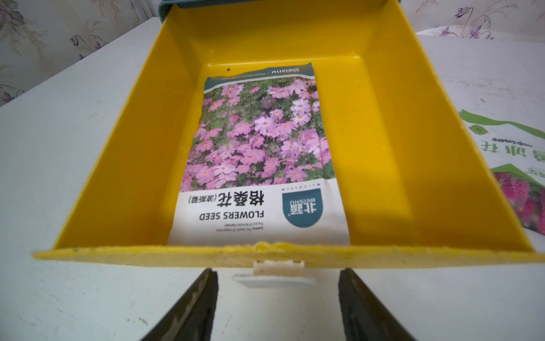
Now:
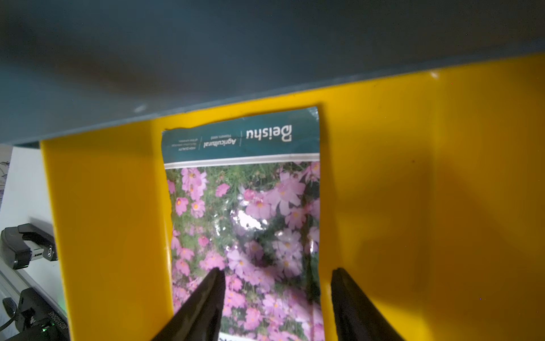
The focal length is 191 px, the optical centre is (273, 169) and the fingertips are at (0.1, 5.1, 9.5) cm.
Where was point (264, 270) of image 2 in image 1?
[283, 124]
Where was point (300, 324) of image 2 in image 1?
[312, 152]
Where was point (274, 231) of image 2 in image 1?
[291, 101]
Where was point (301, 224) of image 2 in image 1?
[308, 98]
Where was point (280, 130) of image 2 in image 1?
[292, 70]
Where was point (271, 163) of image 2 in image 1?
[288, 77]
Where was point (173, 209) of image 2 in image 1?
[204, 113]
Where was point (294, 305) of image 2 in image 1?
[307, 141]
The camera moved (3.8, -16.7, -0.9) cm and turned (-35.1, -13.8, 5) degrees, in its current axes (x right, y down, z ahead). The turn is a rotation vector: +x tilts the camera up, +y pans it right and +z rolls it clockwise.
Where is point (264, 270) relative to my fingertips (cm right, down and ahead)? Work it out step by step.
Same point in image 1: (283, 124)
Lens distortion: small
Corrected for the turn = (283, 124) rotated by (35.1, 13.8, -5) degrees = (336, -59)
Parallax in y = -59 - 270 = -329 px
Pixels from centre = -59 - 169 = -228 px
Depth = (focal length * move down - pixels from centre * move ahead) / parallax = (191 * (-16.7) - (-228) * (-0.9)) / (-329) = (-3189.7 - 205.2) / (-329) = -3394.9 / (-329) = 10.3 cm
Right of the camera ≈ -0.5 cm
Down from the camera ≈ 5.0 cm
From the fingertips = (right, down, depth) - fingertips = (-0.5, 5.0, 10.3) - (0.1, 5.1, 9.5) = (-0.6, -0.1, 0.8) cm
If I closed now, would that point be between the fingertips? maybe
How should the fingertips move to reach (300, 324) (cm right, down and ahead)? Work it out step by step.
Same point in image 1: (312, 152)
Lens distortion: small
Corrected for the turn = (312, 152) rotated by (35.1, 13.8, -5) degrees = (379, -12)
Parallax in y = -12 - 324 = -336 px
Pixels from centre = -12 - 169 = -181 px
Depth = (focal length * move down - pixels from centre * move ahead) / parallax = (191 * (-16.7) - (-181) * (-0.9)) / (-336) = (-3189.7 - 162.9) / (-336) = -3352.6 / (-336) = 10.0 cm
Right of the camera ≈ 1.4 cm
Down from the camera ≈ 7.5 cm
From the fingertips = (right, down, depth) - fingertips = (1.4, 7.5, 10.0) - (0.1, 5.1, 9.5) = (1.3, 2.4, 0.5) cm
If I closed now, would that point be between the fingertips? no
